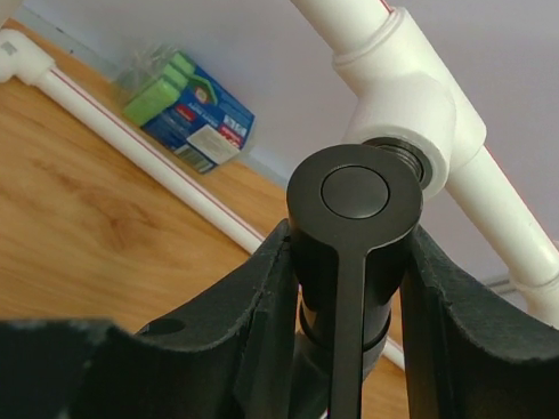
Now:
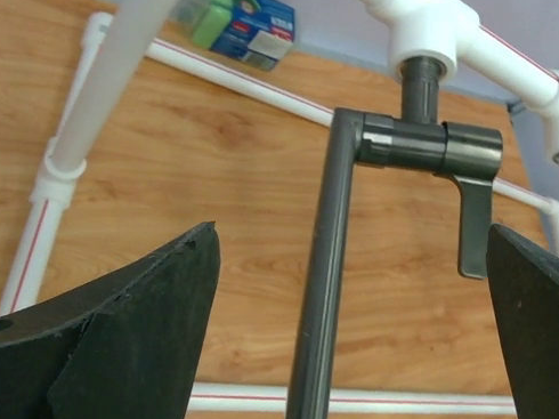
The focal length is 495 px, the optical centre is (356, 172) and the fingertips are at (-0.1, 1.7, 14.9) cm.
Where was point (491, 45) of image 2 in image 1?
[495, 177]
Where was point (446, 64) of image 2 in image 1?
[434, 165]
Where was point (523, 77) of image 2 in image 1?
[523, 234]
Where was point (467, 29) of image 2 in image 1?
[467, 140]
